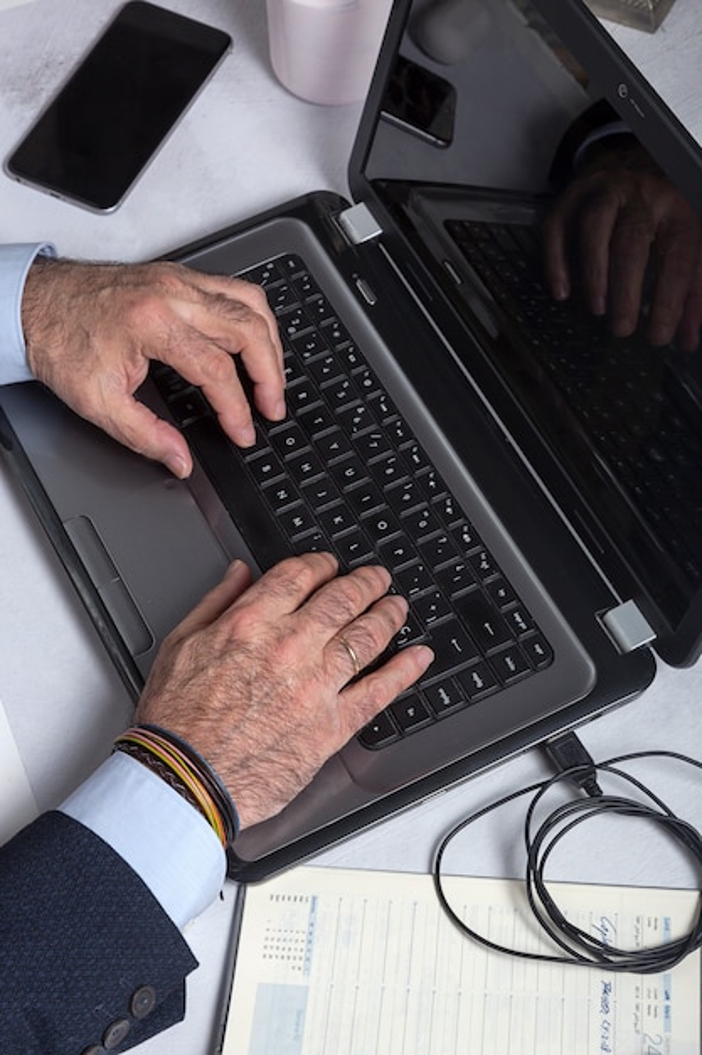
[request] Estimate depth: the beaded bracelet. Use a full sentence.
[reply] The z-distance from the camera to the beaded bracelet is 105.0 centimeters.
[request] Where along the depth axis is the cable connector plug, counting from the camera? Use a full sentence.
[reply] The range from the camera to the cable connector plug is 108.8 centimeters.
[request] Length of the straight line joining the white shirt cuff at (152,835) and the laptop keyboard at (366,508)? Use a full sentence.
[reply] Between the white shirt cuff at (152,835) and the laptop keyboard at (366,508), the distance is 23.4 centimeters.
[request] Compute the depth of the surface at (490,683) in camera coordinates. Use a full sentence.
[reply] The camera's distance to the surface at (490,683) comes out to 108.5 centimeters.
[request] How distant is the beaded bracelet at (184,776) from the cable connector plug at (574,762)? Use a full sentence.
[reply] distance from the cable connector plug at (574,762) to the beaded bracelet at (184,776) is roughly 21.7 centimeters
[request] How far off is the surface at (265,583) from the surface at (490,683)? Use a full sentence.
[reply] The 3D distance between the surface at (490,683) and the surface at (265,583) comes to 13.8 centimeters.
